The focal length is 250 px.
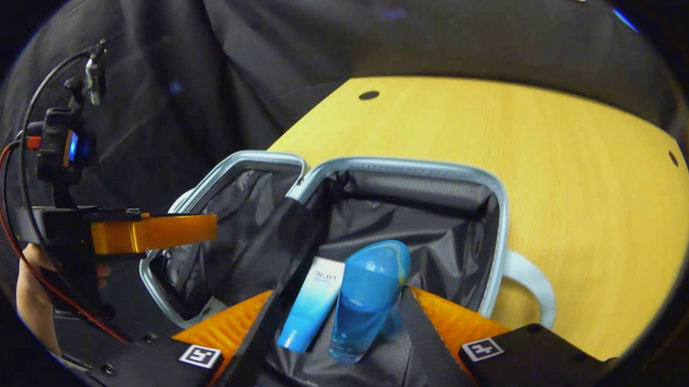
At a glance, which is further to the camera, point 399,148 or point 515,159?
point 399,148

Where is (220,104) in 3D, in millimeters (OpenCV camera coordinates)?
(-455, -372, 746)

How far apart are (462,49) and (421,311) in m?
0.632

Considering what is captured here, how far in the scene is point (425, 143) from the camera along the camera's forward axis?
0.381m

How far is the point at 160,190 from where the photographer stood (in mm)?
863

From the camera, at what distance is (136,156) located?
74.0 centimetres

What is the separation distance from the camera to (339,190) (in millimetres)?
345

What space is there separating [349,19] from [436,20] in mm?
217

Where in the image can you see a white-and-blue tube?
(310, 307)

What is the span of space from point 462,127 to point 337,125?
283 mm

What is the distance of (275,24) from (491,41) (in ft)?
1.978

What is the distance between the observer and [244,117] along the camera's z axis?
85.5 centimetres

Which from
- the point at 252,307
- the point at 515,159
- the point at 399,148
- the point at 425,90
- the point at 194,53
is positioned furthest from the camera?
the point at 194,53

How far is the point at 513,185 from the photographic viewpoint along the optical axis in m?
0.262

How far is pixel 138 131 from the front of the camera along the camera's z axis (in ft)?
2.189

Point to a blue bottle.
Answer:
(368,302)

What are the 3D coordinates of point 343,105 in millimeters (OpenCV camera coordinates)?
(-2, -257, 582)

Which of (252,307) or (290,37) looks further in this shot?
(290,37)

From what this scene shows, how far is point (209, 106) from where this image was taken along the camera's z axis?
2.391ft
